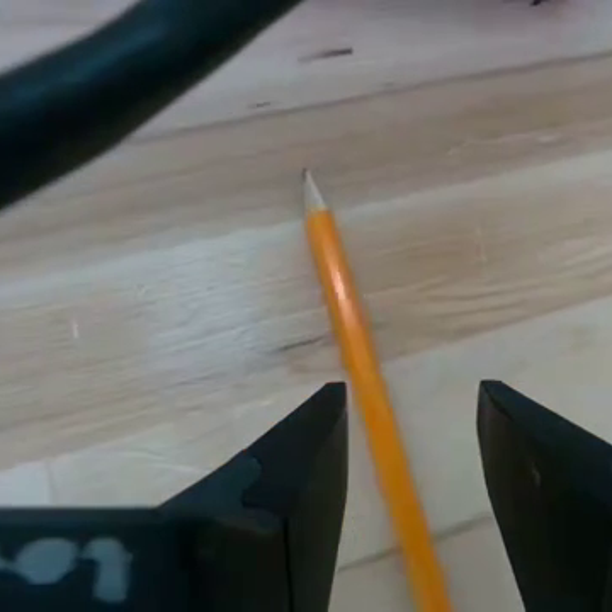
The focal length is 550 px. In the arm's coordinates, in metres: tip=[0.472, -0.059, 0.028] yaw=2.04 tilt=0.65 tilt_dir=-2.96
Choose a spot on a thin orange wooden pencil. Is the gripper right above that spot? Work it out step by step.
Thin orange wooden pencil: at (362, 374)
Going straight down, the gripper lands at: (388, 418)
Gap right in the image ≈ -0.007 m
Gap up in the image ≈ 0.010 m
Image right, in the arm's axes = (cos(yaw), sin(yaw)) = (cos(2.04), sin(2.04)) = (-0.452, 0.892)
Image up, in the arm's axes = (-sin(yaw), cos(yaw)) = (-0.892, -0.452)
Move = gap right * image right + gap up * image up = -0.007 * (-0.452, 0.892) + 0.010 * (-0.892, -0.452) = (-0.006, -0.011) m
Target = tip + move = (0.472, -0.059) + (-0.006, -0.011) = (0.466, -0.070) m
Distance to move = sqrt((-0.006)^2 + (-0.011)^2) = 0.013 m
Lined up (within 0.02 m)? 0.013 < 0.02, so yes
